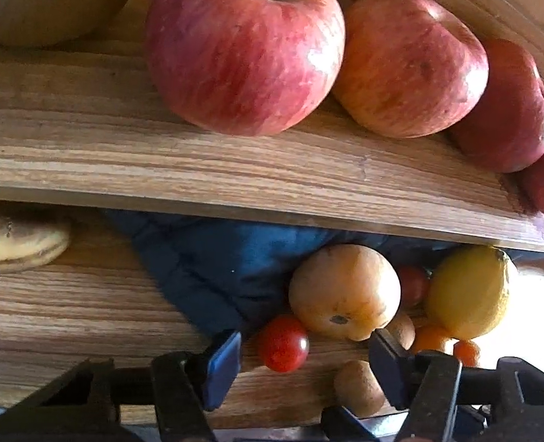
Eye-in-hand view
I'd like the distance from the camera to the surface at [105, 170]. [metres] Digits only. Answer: 0.111
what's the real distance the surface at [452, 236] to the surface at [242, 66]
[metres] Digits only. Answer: 0.132
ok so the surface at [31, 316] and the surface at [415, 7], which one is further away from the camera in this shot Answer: surface at [31, 316]
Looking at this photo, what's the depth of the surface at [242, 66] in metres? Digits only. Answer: 0.089
